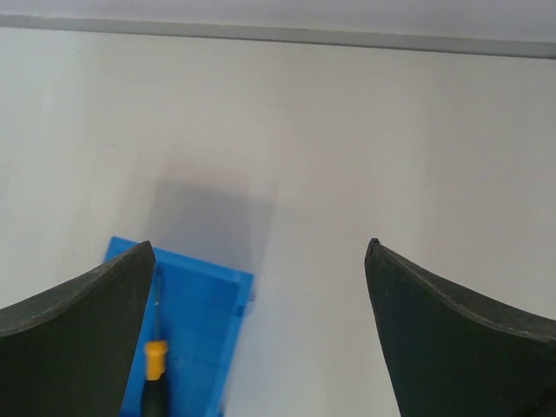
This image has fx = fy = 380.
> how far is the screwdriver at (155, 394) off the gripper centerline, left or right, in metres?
0.119 m left
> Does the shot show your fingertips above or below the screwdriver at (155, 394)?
above
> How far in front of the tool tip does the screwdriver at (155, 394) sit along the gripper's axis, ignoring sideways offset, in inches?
0.7 in
